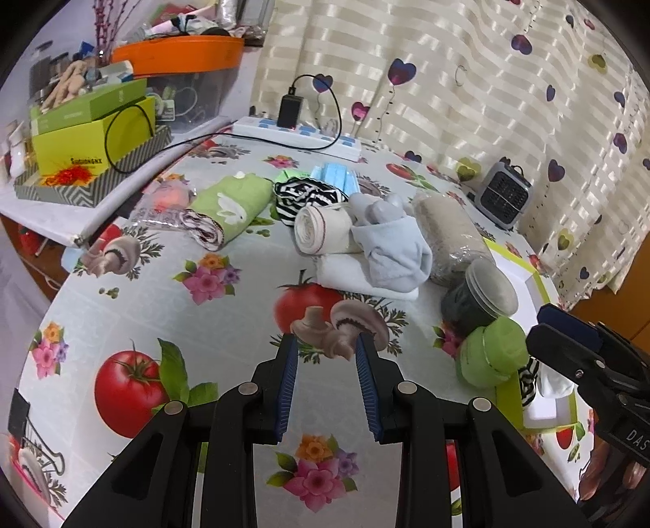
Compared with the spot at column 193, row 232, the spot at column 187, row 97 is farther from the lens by 15 cm.
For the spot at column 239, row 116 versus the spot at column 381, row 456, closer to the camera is the spot at column 381, row 456.
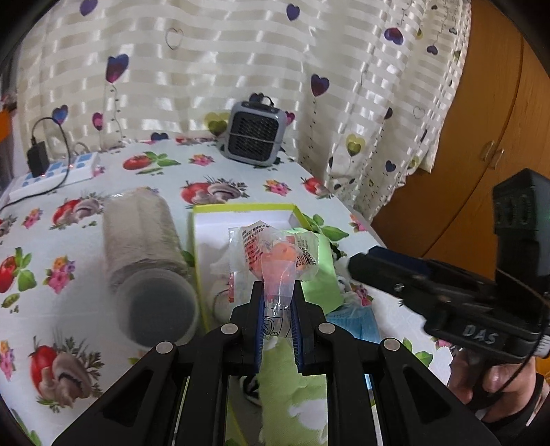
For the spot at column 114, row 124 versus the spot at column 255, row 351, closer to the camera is the spot at column 255, row 351.
